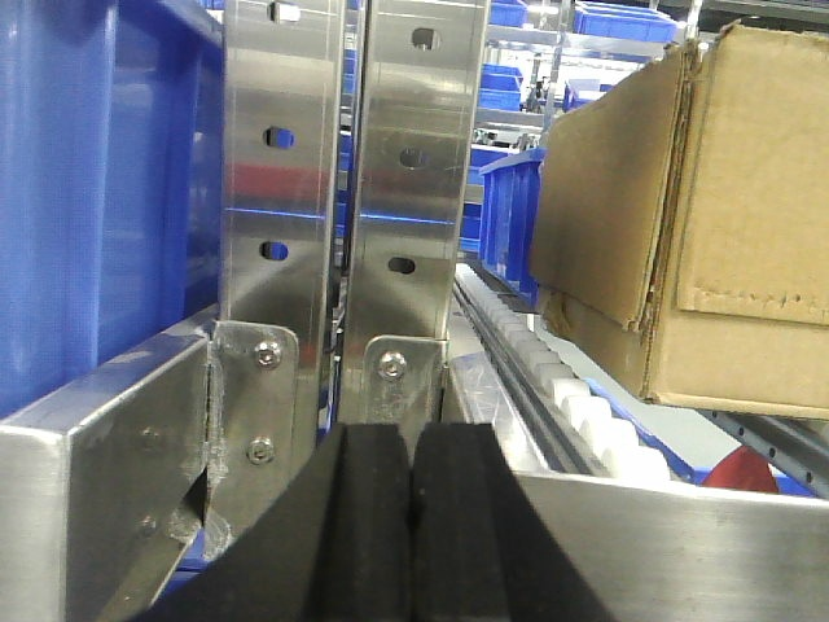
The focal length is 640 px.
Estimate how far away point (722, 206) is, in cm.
33.0
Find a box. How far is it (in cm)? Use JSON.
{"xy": [680, 253], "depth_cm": 33.6}
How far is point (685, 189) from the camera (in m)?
0.332
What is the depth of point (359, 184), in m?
0.270
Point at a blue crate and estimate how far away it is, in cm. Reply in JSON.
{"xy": [511, 178], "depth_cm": 80.7}
